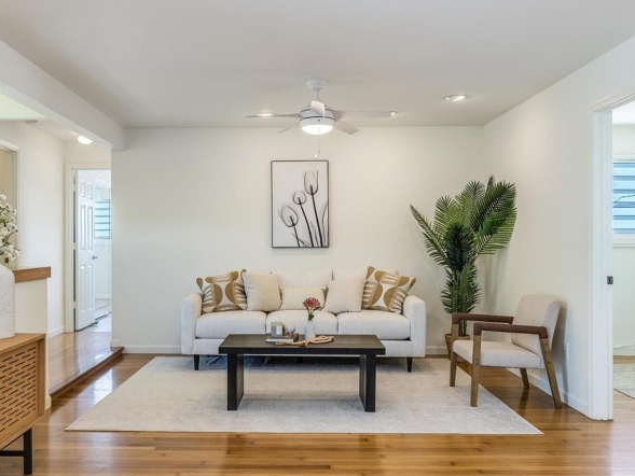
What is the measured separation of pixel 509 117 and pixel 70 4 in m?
4.22

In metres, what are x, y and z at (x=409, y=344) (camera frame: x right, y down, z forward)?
(0.86, 1.00, 5.16)

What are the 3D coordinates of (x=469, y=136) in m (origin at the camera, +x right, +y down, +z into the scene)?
(1.72, -1.16, 6.27)

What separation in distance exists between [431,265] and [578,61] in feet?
9.05

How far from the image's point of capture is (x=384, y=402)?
422cm

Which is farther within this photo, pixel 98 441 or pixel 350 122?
pixel 350 122

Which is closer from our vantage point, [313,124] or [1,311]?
[1,311]

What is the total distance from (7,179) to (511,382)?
556cm

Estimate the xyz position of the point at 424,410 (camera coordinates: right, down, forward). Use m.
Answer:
(0.78, 1.27, 4.01)

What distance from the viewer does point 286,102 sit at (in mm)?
4972

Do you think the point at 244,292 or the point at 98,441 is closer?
the point at 98,441

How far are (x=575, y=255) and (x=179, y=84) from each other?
3.37 m

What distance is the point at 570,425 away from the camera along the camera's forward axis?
3782 mm

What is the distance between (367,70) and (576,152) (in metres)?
1.70

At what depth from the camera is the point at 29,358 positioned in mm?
2848

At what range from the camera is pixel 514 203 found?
530 cm

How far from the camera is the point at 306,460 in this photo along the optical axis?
3079 millimetres

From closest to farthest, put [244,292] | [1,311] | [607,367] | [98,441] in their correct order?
[1,311]
[98,441]
[607,367]
[244,292]

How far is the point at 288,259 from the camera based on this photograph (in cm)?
615

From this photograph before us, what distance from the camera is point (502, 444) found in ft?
11.1

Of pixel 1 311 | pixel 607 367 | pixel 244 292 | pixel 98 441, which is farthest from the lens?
pixel 244 292

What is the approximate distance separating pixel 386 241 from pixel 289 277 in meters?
1.20

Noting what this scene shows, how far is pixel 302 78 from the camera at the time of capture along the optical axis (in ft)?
13.9
